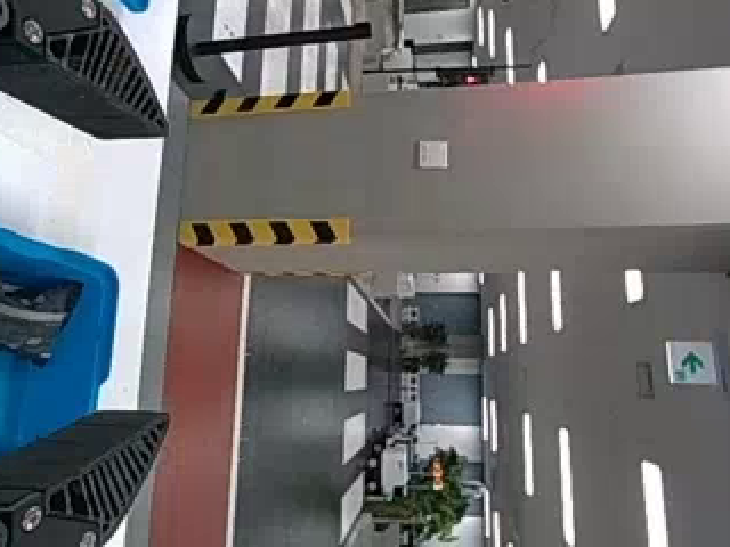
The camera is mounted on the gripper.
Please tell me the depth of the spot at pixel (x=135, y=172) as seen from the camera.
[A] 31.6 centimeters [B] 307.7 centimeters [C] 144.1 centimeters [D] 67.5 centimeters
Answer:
[D] 67.5 centimeters
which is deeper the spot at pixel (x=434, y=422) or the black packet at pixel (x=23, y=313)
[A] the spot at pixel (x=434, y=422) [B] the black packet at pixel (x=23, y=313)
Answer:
[A] the spot at pixel (x=434, y=422)
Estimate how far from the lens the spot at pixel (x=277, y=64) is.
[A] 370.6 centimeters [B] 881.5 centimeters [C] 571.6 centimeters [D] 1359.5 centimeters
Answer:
[A] 370.6 centimeters
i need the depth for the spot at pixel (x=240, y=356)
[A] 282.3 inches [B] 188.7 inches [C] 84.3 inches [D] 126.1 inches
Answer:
[D] 126.1 inches
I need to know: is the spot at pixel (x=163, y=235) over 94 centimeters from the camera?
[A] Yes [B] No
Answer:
[A] Yes
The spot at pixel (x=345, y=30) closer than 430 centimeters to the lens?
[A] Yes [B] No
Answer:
[A] Yes
